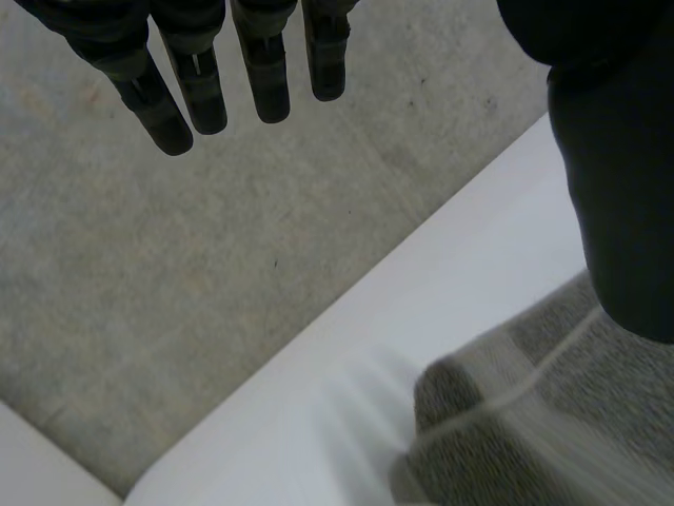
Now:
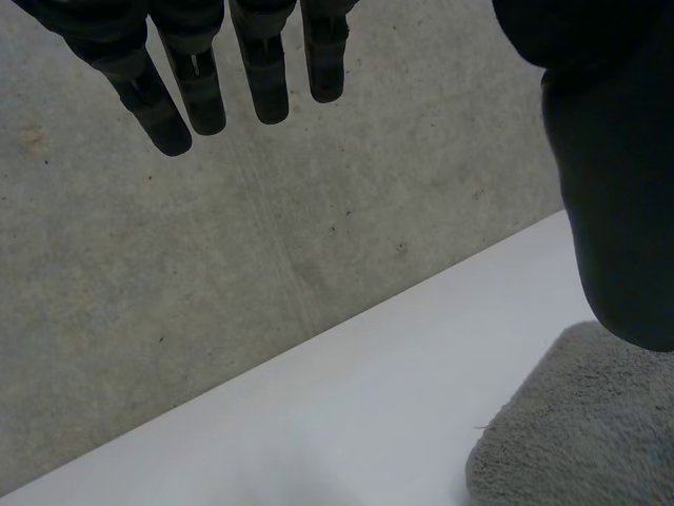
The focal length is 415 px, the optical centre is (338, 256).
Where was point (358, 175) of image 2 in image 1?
[423, 34]
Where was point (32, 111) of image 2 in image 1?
[79, 66]
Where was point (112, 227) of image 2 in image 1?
[194, 164]
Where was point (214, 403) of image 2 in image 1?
[347, 308]
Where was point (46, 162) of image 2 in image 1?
[112, 116]
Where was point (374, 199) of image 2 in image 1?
[447, 57]
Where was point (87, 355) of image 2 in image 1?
[215, 295]
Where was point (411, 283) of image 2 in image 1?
[509, 140]
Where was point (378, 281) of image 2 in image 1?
[474, 148]
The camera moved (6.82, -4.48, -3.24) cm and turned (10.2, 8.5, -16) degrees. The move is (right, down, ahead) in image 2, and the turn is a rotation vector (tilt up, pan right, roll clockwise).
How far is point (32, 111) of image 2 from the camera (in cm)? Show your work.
Match in image 1: (79, 66)
Lens distortion: small
Corrected for the turn = (79, 66) rotated by (-10.2, -8.5, 16) degrees = (67, 63)
Parallax in y = 63 − 111 = -48 px
Pixels from centre = 63 − 256 = -193 px
Depth = (focal length × move down − pixels from centre × move ahead) / parallax = (415 × (-4.48) − (-193) × (-3.24)) / (-48) = (-1859.2 − 625.32) / (-48) = -2484.52 / (-48) = 51.8 cm
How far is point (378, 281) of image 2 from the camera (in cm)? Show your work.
Match in image 1: (474, 148)
Lens distortion: small
Corrected for the turn = (474, 148) rotated by (-10.2, -8.5, 16) degrees = (420, 257)
Parallax in x = 420 − 378 = 42 px
Pixels from centre = 420 − 338 = 82 px
Depth = (focal length × move right − pixels from centre × move ahead) / parallax = (415 × 6.82 − 82 × (-3.24)) / 42 = (2830.3 − (-265.68)) / 42 = 3095.98 / 42 = 73.7 cm
